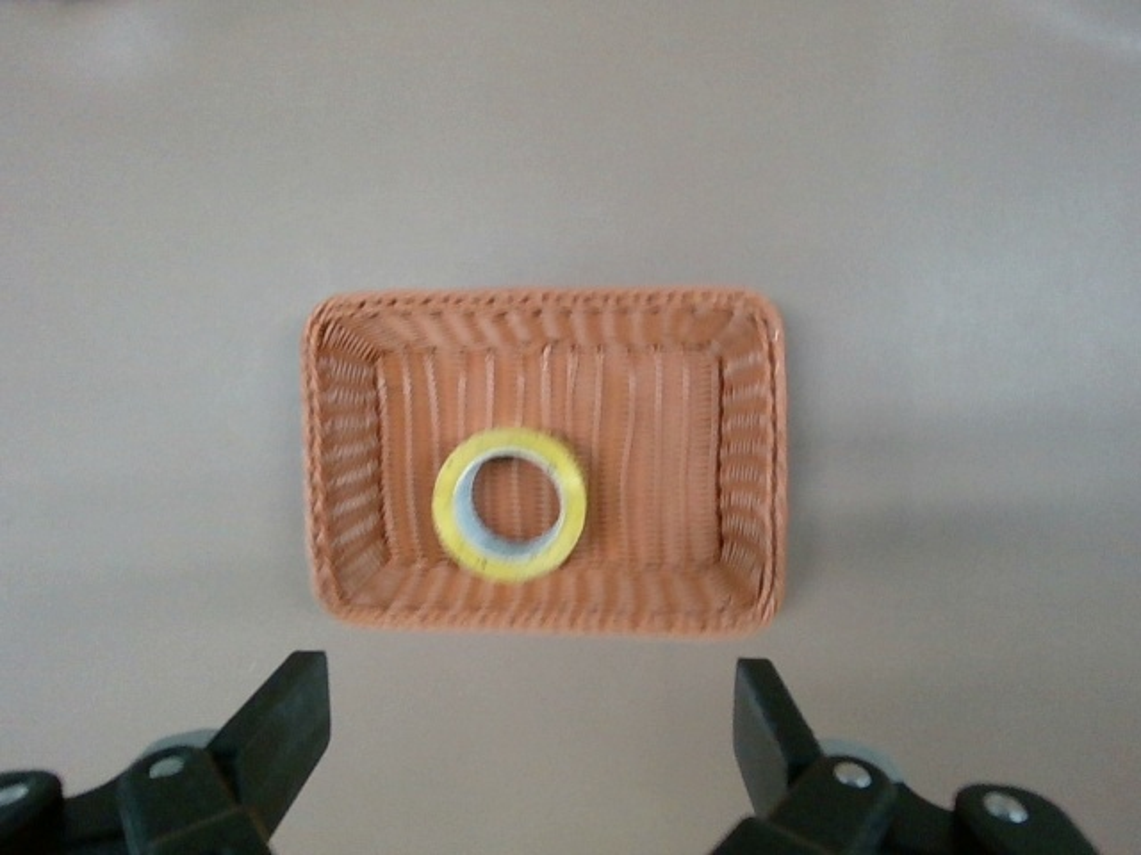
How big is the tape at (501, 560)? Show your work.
Actual size ≈ 11.2 cm
Edge pixels: (508, 428), (508, 581)
Size in the image = 581 - 428 = 153 px
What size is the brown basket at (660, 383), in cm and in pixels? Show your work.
Actual size ≈ 34.2 cm
Edge pixels: (307, 461), (785, 461)
Size in the image = 785 - 307 = 478 px
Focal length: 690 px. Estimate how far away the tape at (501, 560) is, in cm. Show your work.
Distance = focal length * actual size / size in the image = 690 * 11.2 / 153 = 50.5 cm
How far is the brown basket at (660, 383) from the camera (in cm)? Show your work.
Distance = focal length * actual size / size in the image = 690 * 34.2 / 478 = 49.4 cm
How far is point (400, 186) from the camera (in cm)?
55.3
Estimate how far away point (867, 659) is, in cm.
54.4
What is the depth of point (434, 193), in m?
0.551
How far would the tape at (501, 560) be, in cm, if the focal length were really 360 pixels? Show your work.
Distance = focal length * actual size / size in the image = 360 * 11.2 / 153 = 26.4 cm
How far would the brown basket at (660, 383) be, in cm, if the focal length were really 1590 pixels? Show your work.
Distance = focal length * actual size / size in the image = 1590 * 34.2 / 478 = 113.8 cm
